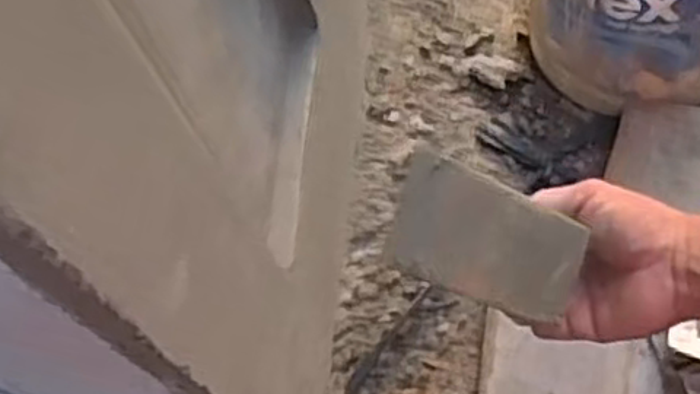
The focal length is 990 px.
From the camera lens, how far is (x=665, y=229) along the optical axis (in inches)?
19.50

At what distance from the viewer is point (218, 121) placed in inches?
19.64

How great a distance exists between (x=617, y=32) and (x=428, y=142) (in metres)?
0.167

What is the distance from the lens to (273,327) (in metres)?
0.537

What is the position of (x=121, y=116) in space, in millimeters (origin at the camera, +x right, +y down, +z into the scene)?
(-75, -27, 346)

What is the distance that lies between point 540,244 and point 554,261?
12 mm

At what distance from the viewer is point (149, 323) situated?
366 mm

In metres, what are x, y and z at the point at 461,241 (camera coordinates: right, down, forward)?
(0.062, 0.024, 0.540)

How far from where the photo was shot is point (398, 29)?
808 mm

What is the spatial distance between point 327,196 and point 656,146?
24.2 centimetres

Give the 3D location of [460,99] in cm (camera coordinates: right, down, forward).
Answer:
(8.8, -7.7, 77.8)

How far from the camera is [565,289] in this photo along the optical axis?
508mm

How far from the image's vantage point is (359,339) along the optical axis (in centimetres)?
68.5

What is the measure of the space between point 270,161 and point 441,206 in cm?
10.3

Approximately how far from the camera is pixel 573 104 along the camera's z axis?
76.7 centimetres

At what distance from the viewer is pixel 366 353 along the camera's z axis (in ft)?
2.232
